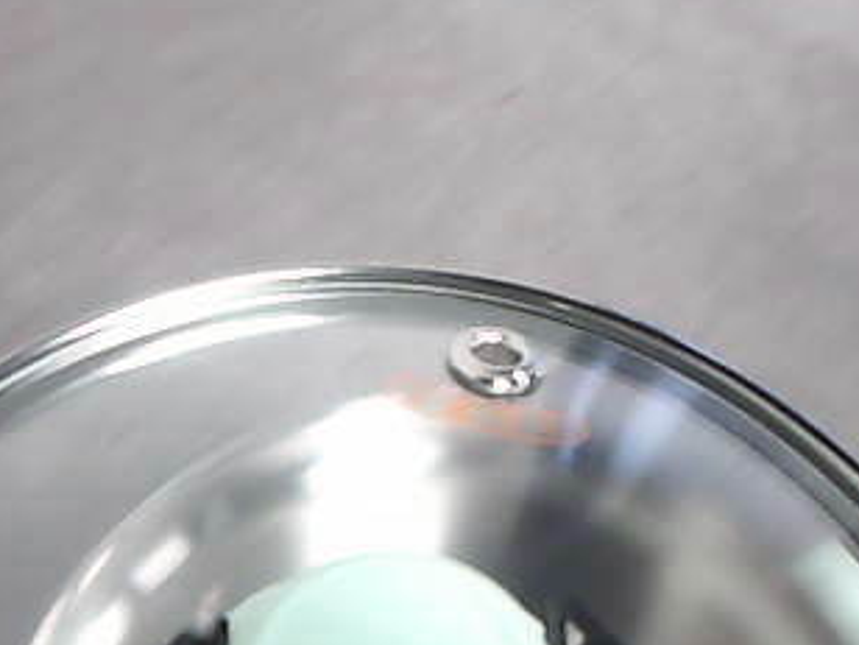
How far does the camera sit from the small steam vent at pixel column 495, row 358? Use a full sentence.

In camera coordinates, the small steam vent at pixel column 495, row 358 has a depth of 17.6 centimetres.

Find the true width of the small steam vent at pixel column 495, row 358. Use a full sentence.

Side to side, the width of the small steam vent at pixel column 495, row 358 is about 1.2 centimetres.

